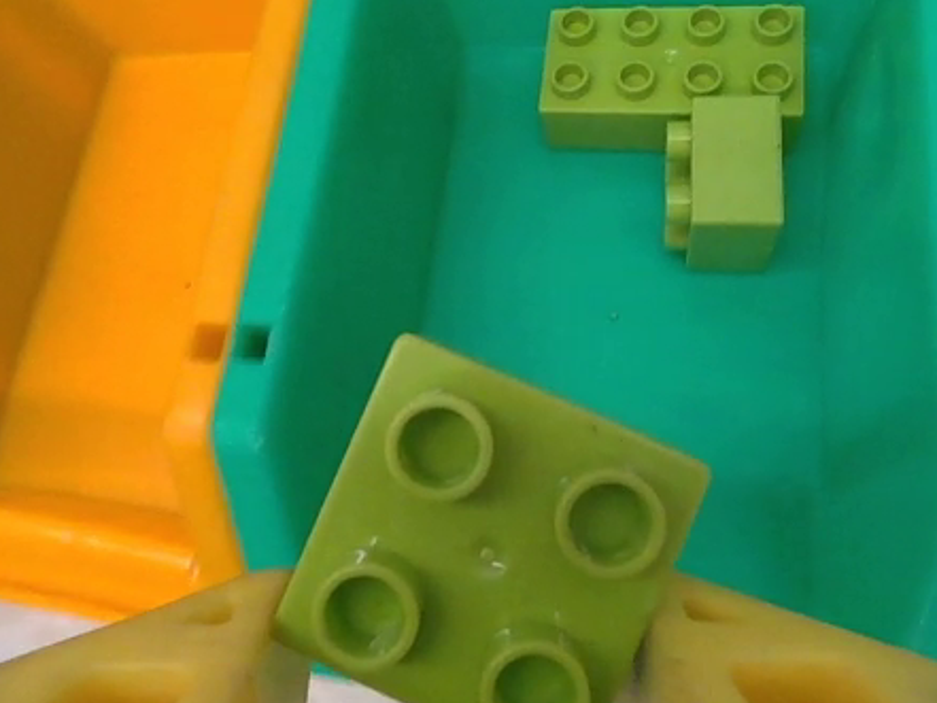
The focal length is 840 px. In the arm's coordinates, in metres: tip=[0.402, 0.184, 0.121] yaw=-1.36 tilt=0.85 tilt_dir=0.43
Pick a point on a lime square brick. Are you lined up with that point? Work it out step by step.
Lime square brick: pixel (493, 578)
Where the gripper would land if lowered vertically: (458, 613)
Error right in the image: about 0.008 m
Error up in the image: about 0.003 m
Image right, in the arm's axes = (cos(yaw), sin(yaw)) = (cos(-1.36), sin(-1.36)) = (0.209, -0.978)
Image up, in the arm's axes = (-sin(yaw), cos(yaw)) = (0.978, 0.209)
Move = error right * image right + error up * image up = 0.008 * (0.209, -0.978) + 0.003 * (0.978, 0.209) = (0.005, -0.007) m
Goal = tip + move = (0.402, 0.184) + (0.005, -0.007) = (0.407, 0.177) m
Distance to move = sqrt(0.005^2 + (-0.007)^2) = 0.009 m
Lined up (within 0.02 m)? 0.009 < 0.02, so yes
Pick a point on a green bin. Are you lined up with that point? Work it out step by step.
Green bin: pixel (931, 204)
Where the gripper would land if lowered vertically: (458, 613)
Error right in the image: about 0.069 m
Error up in the image: about 0.059 m
Image right, in the arm's axes = (cos(yaw), sin(yaw)) = (cos(-1.36), sin(-1.36)) = (0.209, -0.978)
Image up, in the arm's axes = (-sin(yaw), cos(yaw)) = (0.978, 0.209)
Move = error right * image right + error up * image up = 0.069 * (0.209, -0.978) + 0.059 * (0.978, 0.209) = (0.072, -0.055) m
Goal = tip + move = (0.402, 0.184) + (0.072, -0.055) = (0.474, 0.129) m
Distance to move = sqrt(0.072^2 + (-0.055)^2) = 0.091 m
Lined up (within 0.02 m)? 0.091 >= 0.02, so no
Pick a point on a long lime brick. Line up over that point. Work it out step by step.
Long lime brick: pixel (676, 77)
Where the gripper would land if lowered vertically: (458, 613)
Error right in the image: about 0.037 m
Error up in the image: about 0.124 m
Image right, in the arm's axes = (cos(yaw), sin(yaw)) = (cos(-1.36), sin(-1.36)) = (0.209, -0.978)
Image up, in the arm's axes = (-sin(yaw), cos(yaw)) = (0.978, 0.209)
Move = error right * image right + error up * image up = 0.037 * (0.209, -0.978) + 0.124 * (0.978, 0.209) = (0.129, -0.010) m
Goal = tip + move = (0.402, 0.184) + (0.129, -0.010) = (0.531, 0.174) m
Distance to move = sqrt(0.129^2 + (-0.010)^2) = 0.129 m
Already lined up (within 0.02 m)? 0.129 >= 0.02, so no
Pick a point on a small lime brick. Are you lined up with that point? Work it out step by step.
Small lime brick: pixel (734, 185)
Where the gripper would land if lowered vertically: (458, 613)
Error right in the image: about 0.045 m
Error up in the image: about 0.087 m
Image right, in the arm's axes = (cos(yaw), sin(yaw)) = (cos(-1.36), sin(-1.36)) = (0.209, -0.978)
Image up, in the arm's axes = (-sin(yaw), cos(yaw)) = (0.978, 0.209)
Move = error right * image right + error up * image up = 0.045 * (0.209, -0.978) + 0.087 * (0.978, 0.209) = (0.094, -0.026) m
Goal = tip + move = (0.402, 0.184) + (0.094, -0.026) = (0.496, 0.158) m
Distance to move = sqrt(0.094^2 + (-0.026)^2) = 0.098 m
Lined up (within 0.02 m)? 0.098 >= 0.02, so no
